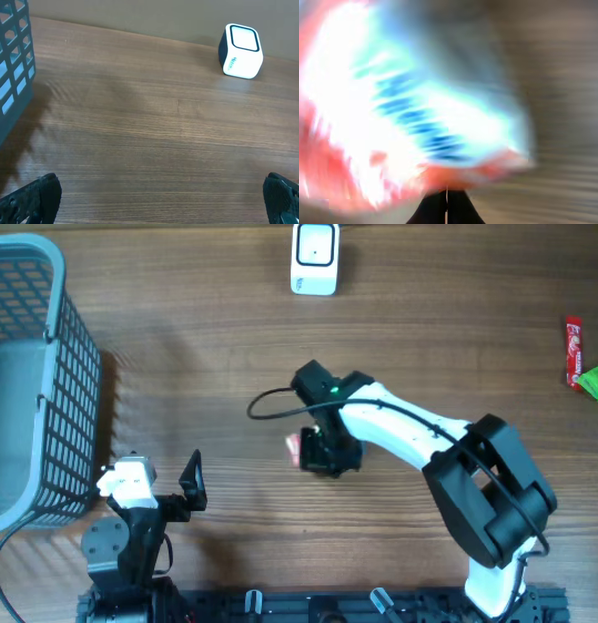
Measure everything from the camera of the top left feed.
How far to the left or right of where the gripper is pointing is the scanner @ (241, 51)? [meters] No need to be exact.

0.18 m right.

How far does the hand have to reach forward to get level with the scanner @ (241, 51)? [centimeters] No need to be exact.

41 cm.

